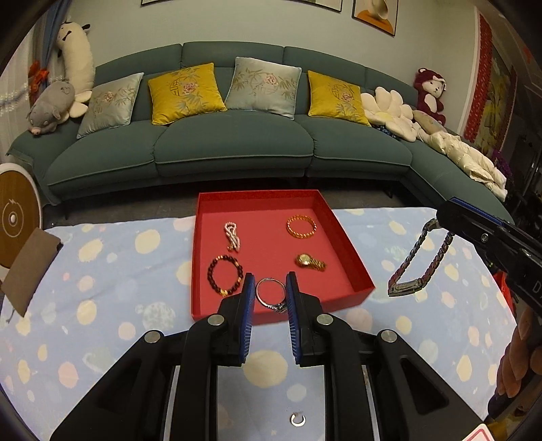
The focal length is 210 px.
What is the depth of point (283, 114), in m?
1.085
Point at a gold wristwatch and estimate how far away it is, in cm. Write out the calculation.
Pixel: (304, 259)
Opposite edges: (295, 258), (325, 264)
Size in pixels = sqrt((325 - 295)**2 + (264 - 258)**2) = 31 px
Physical size ~ 5.0 cm
Distance = focal length * physical size / size in pixels = 210 * 5.0 / 31 = 33.9 cm
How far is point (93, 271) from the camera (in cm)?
26.3
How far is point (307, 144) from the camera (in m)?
0.885
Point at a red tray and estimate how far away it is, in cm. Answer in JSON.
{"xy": [268, 253], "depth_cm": 34.8}
